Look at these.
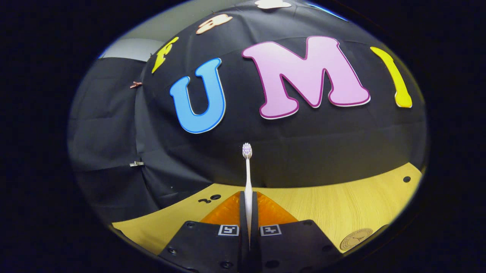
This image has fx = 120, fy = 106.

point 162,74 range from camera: 509 mm
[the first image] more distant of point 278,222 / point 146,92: point 146,92
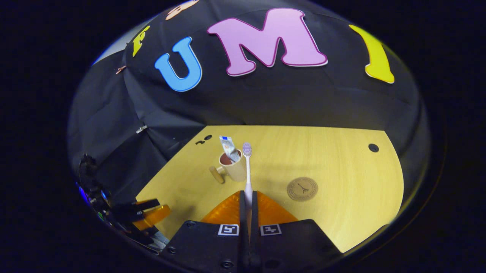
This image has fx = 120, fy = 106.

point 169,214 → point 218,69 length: 685 mm
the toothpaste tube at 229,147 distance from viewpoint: 354 mm
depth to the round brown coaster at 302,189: 300 mm
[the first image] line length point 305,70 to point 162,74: 746 mm
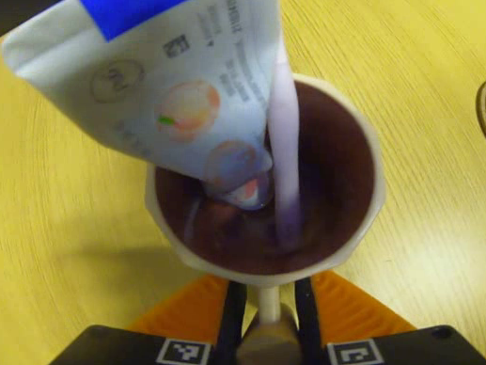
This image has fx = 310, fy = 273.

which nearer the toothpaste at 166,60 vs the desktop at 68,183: the toothpaste
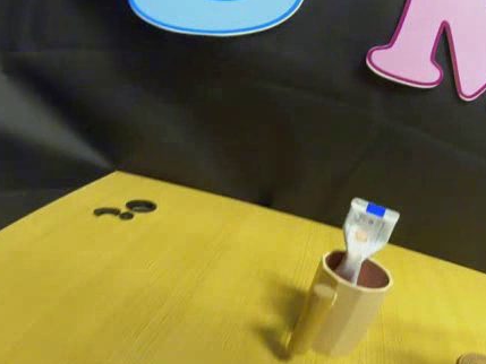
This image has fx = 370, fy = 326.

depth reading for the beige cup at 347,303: 297 mm
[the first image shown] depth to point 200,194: 526 mm
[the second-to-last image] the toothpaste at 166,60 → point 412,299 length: 199 mm
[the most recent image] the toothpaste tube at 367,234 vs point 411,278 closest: the toothpaste tube at 367,234
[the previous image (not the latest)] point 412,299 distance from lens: 159 mm
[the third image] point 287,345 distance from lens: 86 mm
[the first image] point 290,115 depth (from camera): 346 mm
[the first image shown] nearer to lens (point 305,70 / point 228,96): point 305,70
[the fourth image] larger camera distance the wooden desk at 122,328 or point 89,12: point 89,12
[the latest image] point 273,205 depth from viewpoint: 663 mm
